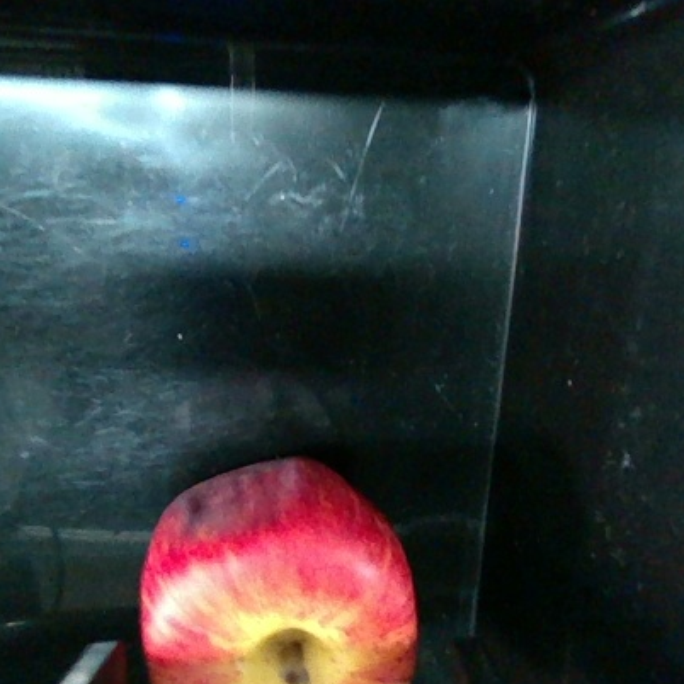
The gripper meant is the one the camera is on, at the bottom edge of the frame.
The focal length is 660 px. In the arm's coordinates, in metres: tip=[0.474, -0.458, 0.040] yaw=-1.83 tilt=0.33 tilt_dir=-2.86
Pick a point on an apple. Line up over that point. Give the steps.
Apple: at (279, 620)
Where the gripper would land: (288, 663)
Offset right in the picture ≈ -0.003 m
Offset up in the picture ≈ 0.027 m
Picture right, in the arm's axes = (cos(yaw), sin(yaw)) = (cos(-1.83), sin(-1.83)) = (-0.256, -0.967)
Picture up, in the arm's axes = (-sin(yaw), cos(yaw)) = (0.967, -0.256)
Move = offset right · picture right + offset up · picture up = -0.003 · (-0.256, -0.967) + 0.027 · (0.967, -0.256) = (0.027, -0.004) m
Target = tip + move = (0.474, -0.458) + (0.027, -0.004) = (0.501, -0.462) m
Length of the move = √(0.027² + (-0.004)²) = 0.027 m
Lined up before moving (within 0.02 m)? 0.027 ≥ 0.02, so no
